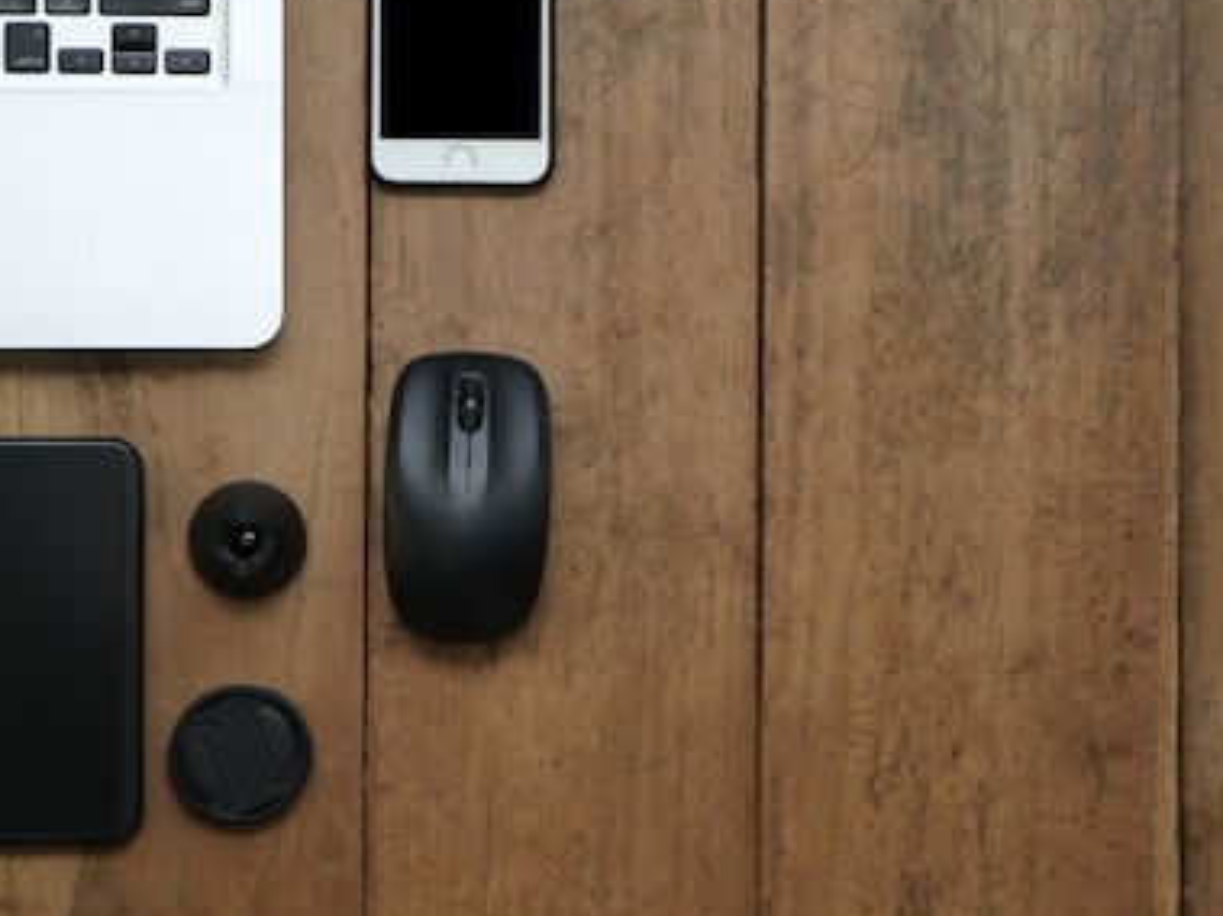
Does a 2 cm opening suffice to grasp the small round black object at column 240, row 756 across its width? True or false? Answer: false
What length does the black wireless mouse at column 466, row 495 have, in centimeters? Answer: approx. 10.0 cm
Jaw opening for the black wireless mouse at column 466, row 495, in centimeters? Answer: approx. 5.8 cm
depth from camera for the small round black object at column 240, row 756
(in centimeters) Answer: approx. 84.7 cm
